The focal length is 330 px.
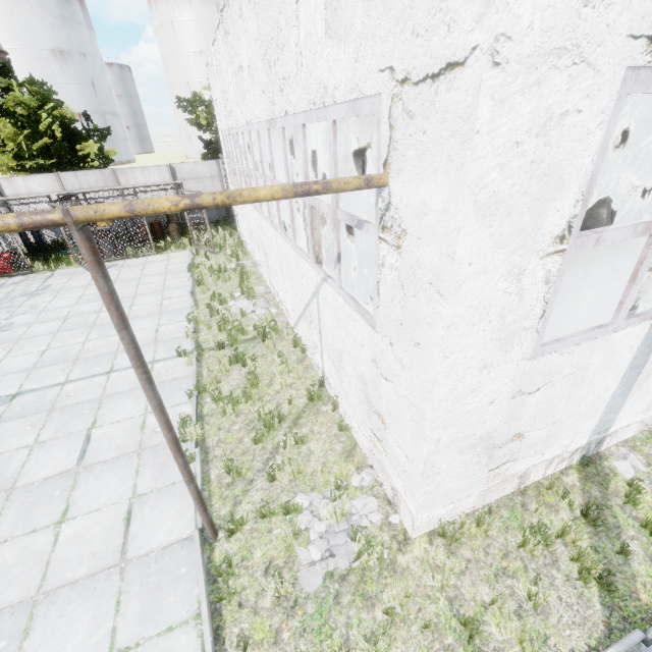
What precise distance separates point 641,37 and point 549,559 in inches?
214

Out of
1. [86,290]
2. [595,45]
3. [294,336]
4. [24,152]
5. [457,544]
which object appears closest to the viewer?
[595,45]

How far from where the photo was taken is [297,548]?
4504mm

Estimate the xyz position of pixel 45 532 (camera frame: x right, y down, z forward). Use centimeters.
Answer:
(-422, 310, 490)

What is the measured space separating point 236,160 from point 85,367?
370 inches

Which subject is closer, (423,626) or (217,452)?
(423,626)

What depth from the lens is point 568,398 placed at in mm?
4230

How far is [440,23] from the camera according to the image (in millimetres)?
2104

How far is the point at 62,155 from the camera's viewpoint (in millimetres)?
18797

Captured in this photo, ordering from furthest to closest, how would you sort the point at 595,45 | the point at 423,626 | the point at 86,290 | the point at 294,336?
1. the point at 86,290
2. the point at 294,336
3. the point at 423,626
4. the point at 595,45

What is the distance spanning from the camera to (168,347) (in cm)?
908

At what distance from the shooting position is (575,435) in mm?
4867

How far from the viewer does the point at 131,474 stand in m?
5.68

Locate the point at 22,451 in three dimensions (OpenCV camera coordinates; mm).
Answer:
(-5796, 2406, 6234)

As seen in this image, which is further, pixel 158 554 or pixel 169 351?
pixel 169 351

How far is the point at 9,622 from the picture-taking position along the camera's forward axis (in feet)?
13.1

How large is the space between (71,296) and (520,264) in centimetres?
1504

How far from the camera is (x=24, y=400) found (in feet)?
24.6

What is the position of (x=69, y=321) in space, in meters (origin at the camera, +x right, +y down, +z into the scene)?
(-8.47, -0.15, 10.78)

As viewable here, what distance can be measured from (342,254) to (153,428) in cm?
515

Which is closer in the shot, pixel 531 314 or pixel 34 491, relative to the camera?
pixel 531 314

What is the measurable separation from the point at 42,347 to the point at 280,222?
7.88 m

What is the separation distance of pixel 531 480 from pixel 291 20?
7.52 m
